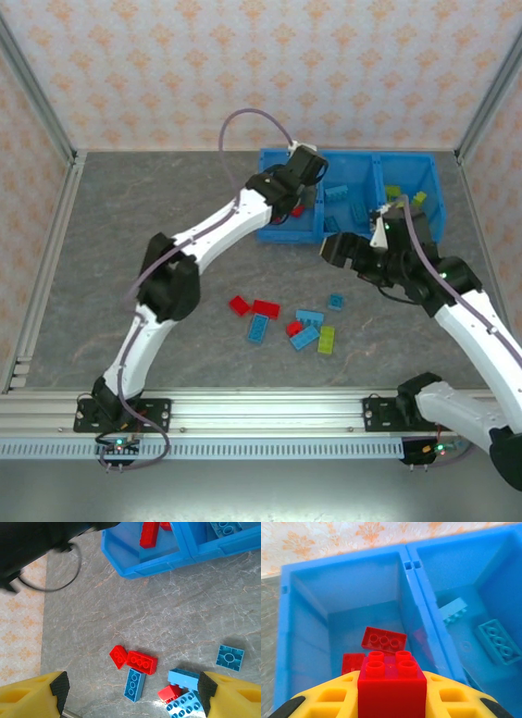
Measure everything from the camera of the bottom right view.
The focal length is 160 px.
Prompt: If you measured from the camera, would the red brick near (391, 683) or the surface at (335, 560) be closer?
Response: red brick near (391, 683)

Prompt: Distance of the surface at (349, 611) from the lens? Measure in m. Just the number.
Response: 0.285

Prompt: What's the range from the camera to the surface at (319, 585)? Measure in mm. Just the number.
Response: 215

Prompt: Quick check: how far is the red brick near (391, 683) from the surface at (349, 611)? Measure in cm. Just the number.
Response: 23.6

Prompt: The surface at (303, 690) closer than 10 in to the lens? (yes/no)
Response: yes

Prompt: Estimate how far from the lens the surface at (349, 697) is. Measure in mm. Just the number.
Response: 63

